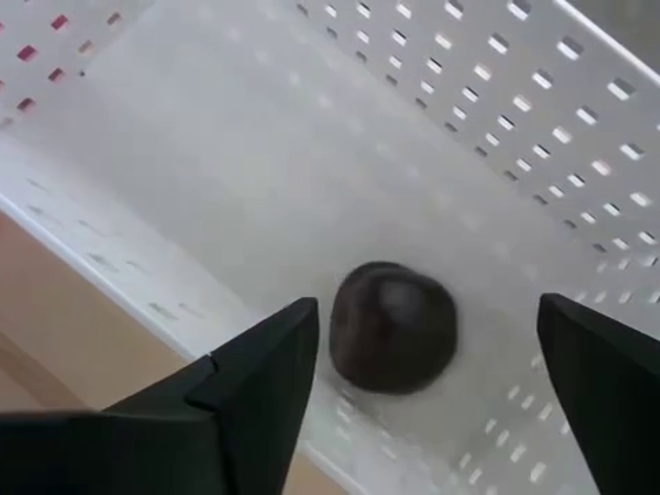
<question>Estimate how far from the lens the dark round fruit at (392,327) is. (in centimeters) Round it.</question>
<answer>20 centimeters</answer>
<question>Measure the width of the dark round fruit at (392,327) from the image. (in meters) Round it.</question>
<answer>0.06 meters</answer>
